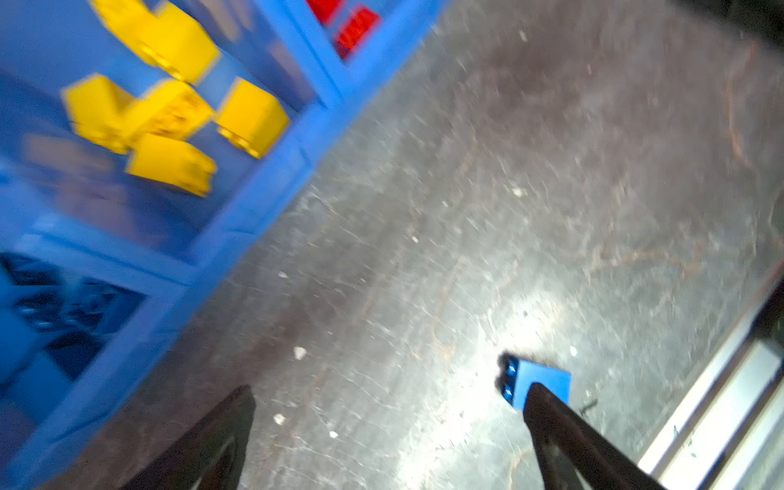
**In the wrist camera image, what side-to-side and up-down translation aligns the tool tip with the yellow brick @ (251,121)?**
4.0 inches to the left, 2.8 inches up

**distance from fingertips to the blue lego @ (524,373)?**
5.9 inches

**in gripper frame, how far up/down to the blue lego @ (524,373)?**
3.2 inches down

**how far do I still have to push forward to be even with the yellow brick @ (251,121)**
6.5 inches

